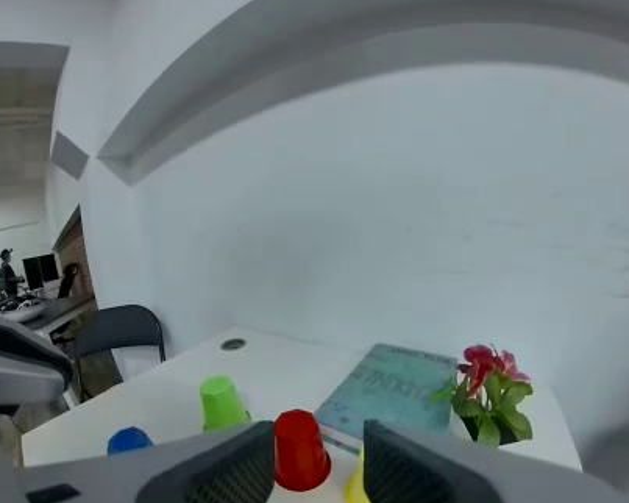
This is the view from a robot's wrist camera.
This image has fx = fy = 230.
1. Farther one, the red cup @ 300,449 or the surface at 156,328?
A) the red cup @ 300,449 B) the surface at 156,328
B)
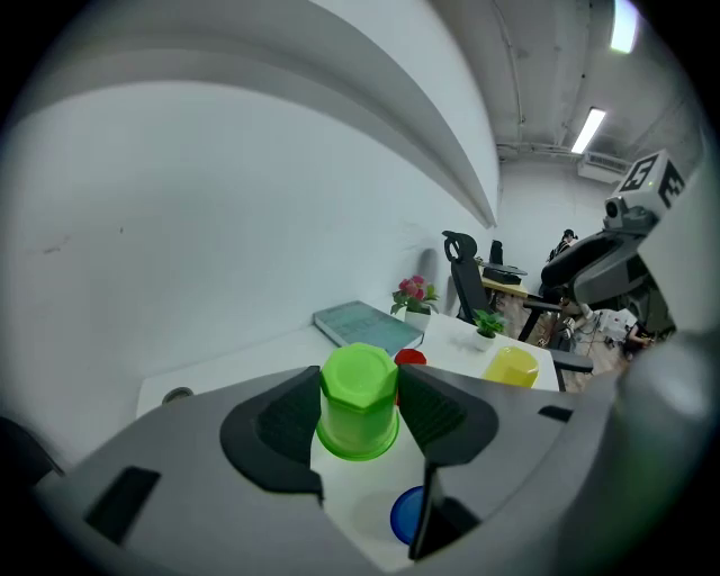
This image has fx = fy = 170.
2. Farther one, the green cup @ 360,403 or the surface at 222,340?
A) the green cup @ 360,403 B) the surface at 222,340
B)
